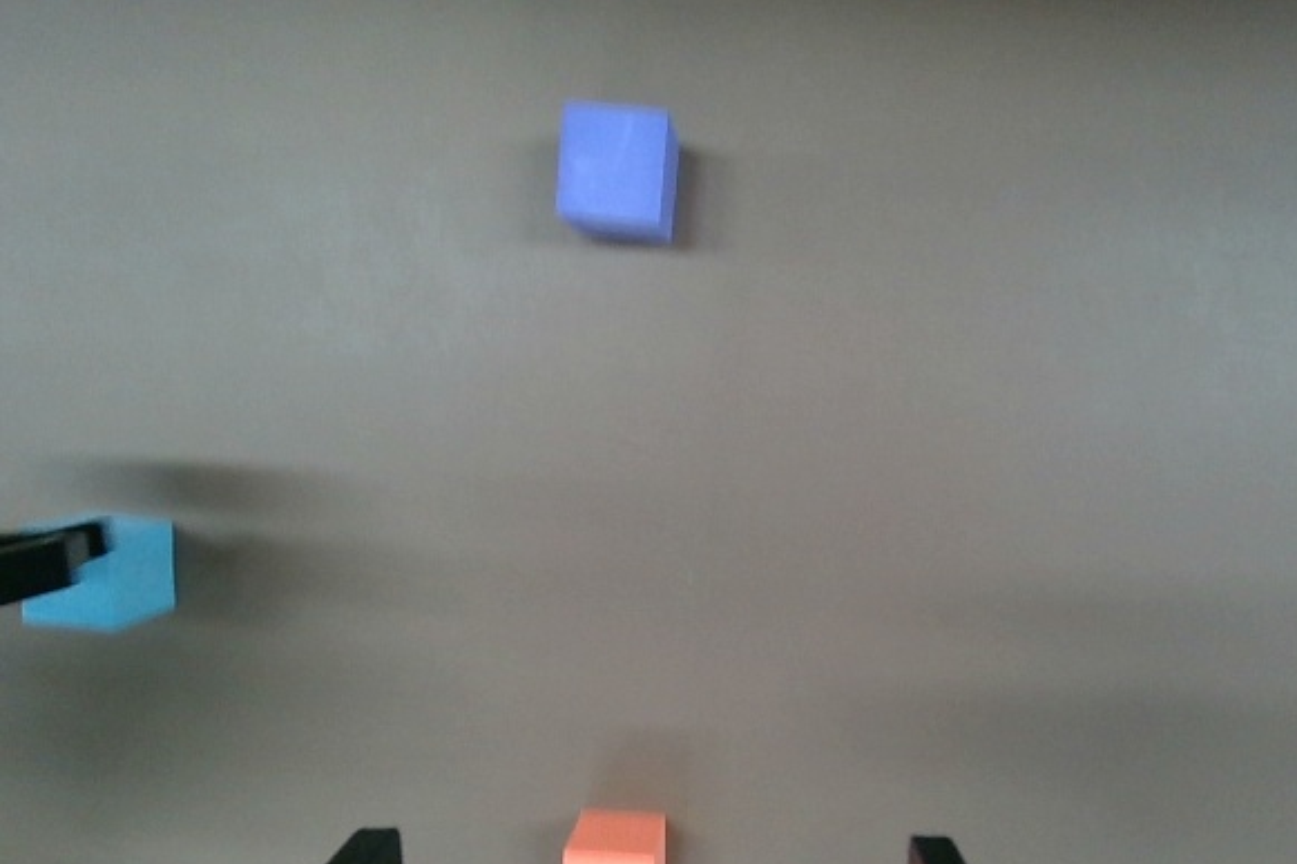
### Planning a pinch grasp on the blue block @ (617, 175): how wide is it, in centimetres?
About 6.5 cm

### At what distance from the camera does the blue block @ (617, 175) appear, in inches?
About 19.1 in

